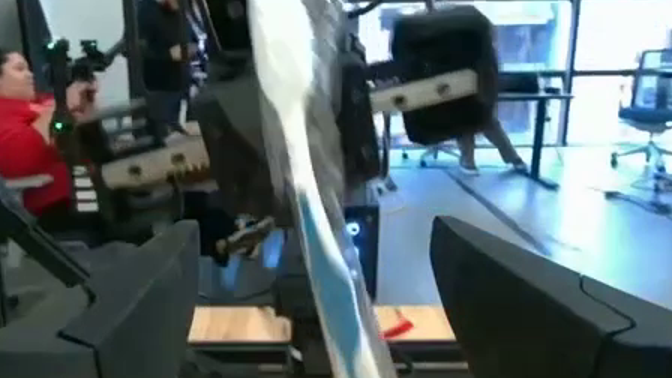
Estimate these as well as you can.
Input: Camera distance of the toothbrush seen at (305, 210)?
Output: 0.14 m
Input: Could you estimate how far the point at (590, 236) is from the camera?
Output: 3.14 m
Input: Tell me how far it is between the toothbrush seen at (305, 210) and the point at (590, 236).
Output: 3.38 m
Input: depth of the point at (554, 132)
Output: 4.85 m
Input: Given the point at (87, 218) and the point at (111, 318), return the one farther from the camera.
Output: The point at (87, 218)
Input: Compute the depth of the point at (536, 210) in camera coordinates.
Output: 3.56 m
